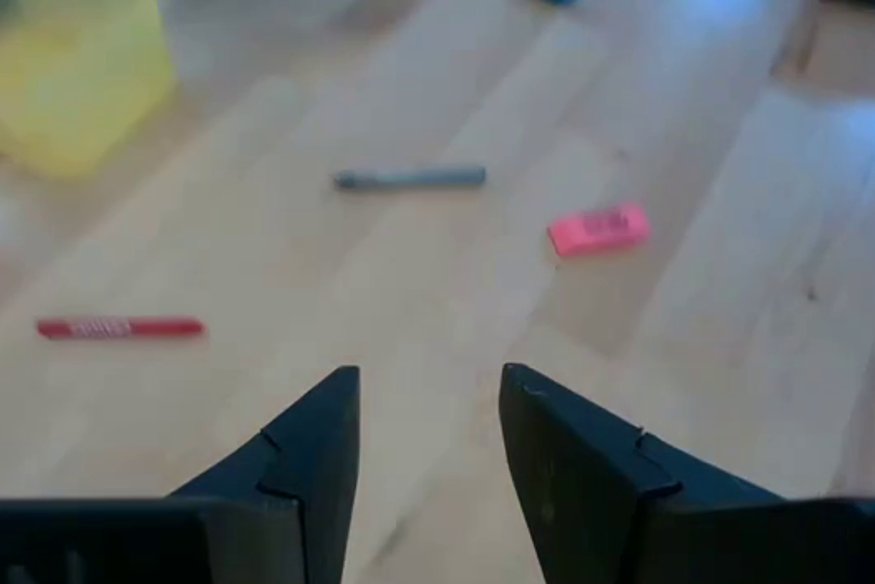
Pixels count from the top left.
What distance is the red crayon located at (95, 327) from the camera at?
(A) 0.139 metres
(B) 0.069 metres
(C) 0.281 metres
C
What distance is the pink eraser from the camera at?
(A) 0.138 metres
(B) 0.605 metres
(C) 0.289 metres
C
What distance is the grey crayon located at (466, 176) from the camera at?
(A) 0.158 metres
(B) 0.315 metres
B
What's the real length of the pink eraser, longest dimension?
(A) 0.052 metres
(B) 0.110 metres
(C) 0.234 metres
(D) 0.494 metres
A
